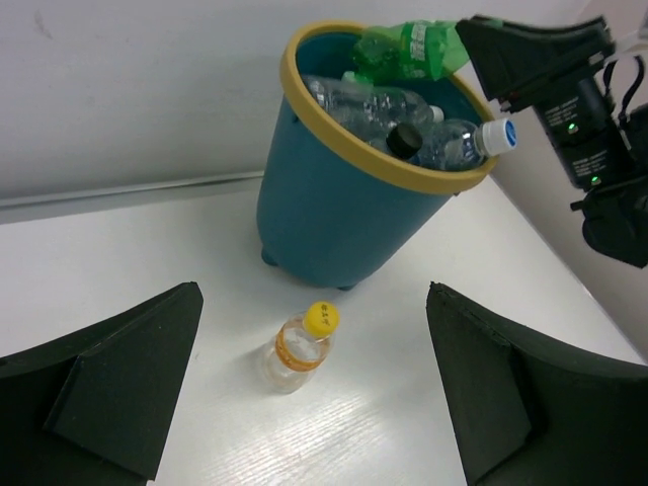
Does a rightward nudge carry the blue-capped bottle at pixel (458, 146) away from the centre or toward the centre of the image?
Away from the centre.

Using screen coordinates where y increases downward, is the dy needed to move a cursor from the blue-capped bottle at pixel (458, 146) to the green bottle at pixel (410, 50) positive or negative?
Negative.

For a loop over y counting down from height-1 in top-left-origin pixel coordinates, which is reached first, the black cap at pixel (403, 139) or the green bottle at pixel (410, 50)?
The black cap.

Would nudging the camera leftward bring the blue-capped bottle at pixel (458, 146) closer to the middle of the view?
No.

